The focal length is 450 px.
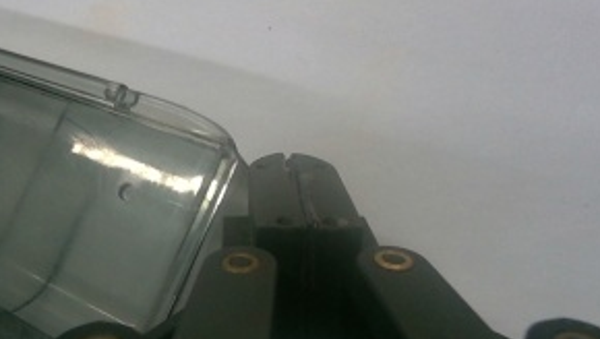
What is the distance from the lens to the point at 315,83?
0.139 metres

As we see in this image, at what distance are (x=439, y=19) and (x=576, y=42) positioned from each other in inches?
1.39

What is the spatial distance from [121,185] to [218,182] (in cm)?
3.1

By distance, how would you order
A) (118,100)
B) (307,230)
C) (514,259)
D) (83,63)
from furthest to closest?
(83,63) → (118,100) → (514,259) → (307,230)

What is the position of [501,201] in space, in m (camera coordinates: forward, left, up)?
(0.119, -0.051, -0.008)

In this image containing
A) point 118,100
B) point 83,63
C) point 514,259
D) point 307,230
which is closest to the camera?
point 307,230

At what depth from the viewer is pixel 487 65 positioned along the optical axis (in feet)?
0.429

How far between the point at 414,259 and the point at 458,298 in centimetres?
1.1

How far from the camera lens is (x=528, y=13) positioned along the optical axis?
0.133 meters

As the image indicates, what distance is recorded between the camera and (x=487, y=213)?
118 millimetres

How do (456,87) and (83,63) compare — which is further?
(83,63)

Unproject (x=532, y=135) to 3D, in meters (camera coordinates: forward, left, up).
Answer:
(0.122, -0.059, 0.009)

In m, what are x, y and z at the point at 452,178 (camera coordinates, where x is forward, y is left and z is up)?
(0.123, -0.040, -0.003)

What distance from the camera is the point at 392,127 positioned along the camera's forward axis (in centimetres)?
13.0

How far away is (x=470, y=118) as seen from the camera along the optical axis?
127 mm

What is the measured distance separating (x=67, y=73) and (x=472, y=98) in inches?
5.19

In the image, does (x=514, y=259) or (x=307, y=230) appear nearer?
(x=307, y=230)

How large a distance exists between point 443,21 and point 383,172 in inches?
1.92

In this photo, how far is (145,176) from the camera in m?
0.127

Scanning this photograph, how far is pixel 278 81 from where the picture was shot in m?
0.142

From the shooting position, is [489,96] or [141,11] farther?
[141,11]

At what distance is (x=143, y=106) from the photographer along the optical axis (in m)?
0.136
